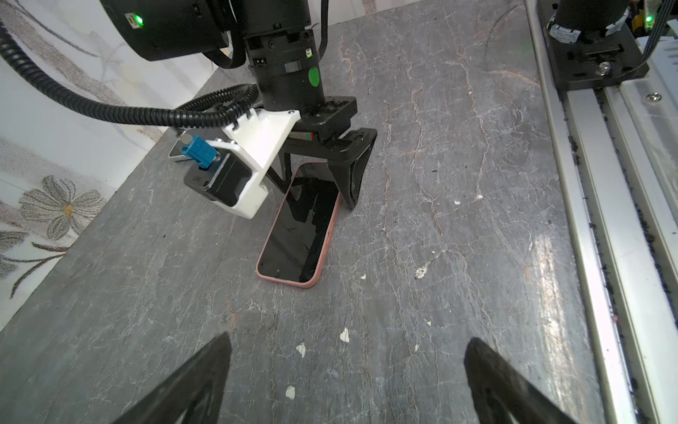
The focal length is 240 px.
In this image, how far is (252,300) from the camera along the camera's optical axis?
250 mm

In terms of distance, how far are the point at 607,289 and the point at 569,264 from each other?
0.076 ft

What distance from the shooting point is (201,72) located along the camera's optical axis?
2.192 feet

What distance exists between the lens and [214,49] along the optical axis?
16.8 cm

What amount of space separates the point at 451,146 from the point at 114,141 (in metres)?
0.662

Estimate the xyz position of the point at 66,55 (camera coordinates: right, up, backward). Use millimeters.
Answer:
(-525, 268, -442)

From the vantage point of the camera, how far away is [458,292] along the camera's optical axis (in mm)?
194

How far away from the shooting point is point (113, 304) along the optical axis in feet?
1.016

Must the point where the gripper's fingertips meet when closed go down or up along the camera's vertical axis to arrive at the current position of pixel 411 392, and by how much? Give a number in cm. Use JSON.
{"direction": "down", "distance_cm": 7.3}

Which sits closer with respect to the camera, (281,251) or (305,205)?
(281,251)

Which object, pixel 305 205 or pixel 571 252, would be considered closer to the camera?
pixel 571 252

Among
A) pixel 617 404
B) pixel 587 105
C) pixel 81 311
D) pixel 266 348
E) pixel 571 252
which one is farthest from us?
pixel 81 311

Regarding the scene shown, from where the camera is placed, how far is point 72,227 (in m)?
0.451

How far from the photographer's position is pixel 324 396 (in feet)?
0.609

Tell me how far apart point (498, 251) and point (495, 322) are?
0.176 feet

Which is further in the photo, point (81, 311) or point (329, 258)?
point (81, 311)

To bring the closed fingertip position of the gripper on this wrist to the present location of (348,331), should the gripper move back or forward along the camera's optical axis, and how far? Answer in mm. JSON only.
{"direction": "forward", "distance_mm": 111}

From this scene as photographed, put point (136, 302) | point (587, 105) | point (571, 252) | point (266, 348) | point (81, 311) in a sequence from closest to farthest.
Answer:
1. point (571, 252)
2. point (266, 348)
3. point (587, 105)
4. point (136, 302)
5. point (81, 311)

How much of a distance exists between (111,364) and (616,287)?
18.64 inches

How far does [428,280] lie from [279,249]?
0.154m

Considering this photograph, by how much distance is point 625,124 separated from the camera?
0.719ft

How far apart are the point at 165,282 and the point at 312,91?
289 mm

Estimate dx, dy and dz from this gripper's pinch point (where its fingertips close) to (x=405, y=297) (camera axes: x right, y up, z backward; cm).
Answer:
(5.1, -2.1, -11.0)

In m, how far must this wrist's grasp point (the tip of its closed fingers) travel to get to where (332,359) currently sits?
0.123

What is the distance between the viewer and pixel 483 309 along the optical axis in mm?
182

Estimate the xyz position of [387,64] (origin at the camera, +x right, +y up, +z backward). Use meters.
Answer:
(0.067, 0.227, -0.399)

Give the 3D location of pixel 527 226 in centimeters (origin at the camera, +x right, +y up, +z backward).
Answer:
(15.4, -1.4, -20.3)
